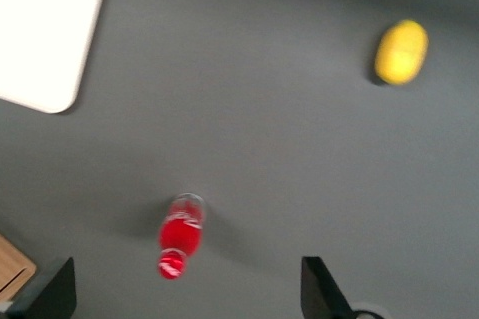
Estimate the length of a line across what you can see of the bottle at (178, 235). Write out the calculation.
Real size ~ 5.0 cm
Edges: (161, 228), (198, 244)
Size in the image = sqrt((198 - 161)**2 + (244 - 228)**2) = 40 px
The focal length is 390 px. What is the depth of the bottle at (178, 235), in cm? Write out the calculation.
Distance from the camera = focal length * real size / size in the image = 390 * 5.0 / 40 = 48.8 cm
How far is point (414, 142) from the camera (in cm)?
57.3
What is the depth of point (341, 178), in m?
0.585
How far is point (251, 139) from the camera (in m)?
0.578
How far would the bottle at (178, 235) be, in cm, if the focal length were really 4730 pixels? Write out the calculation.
Distance from the camera = focal length * real size / size in the image = 4730 * 5.0 / 40 = 591.2 cm
